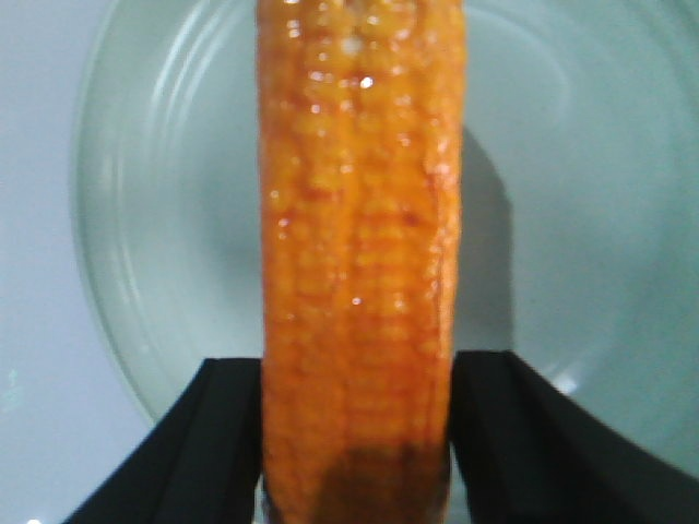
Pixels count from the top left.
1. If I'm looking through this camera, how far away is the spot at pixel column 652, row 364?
14.0 centimetres
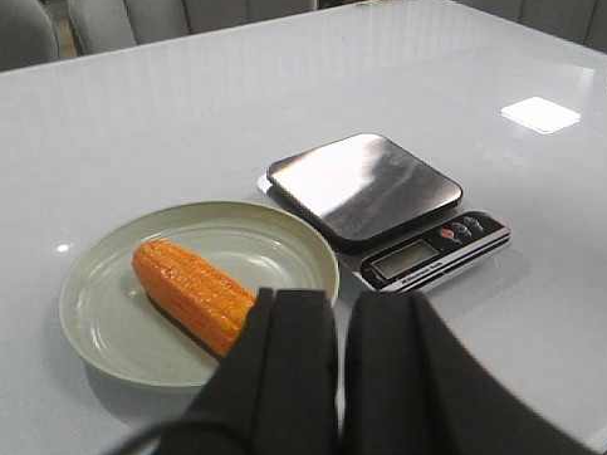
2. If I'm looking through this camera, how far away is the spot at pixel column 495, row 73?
83.8 centimetres
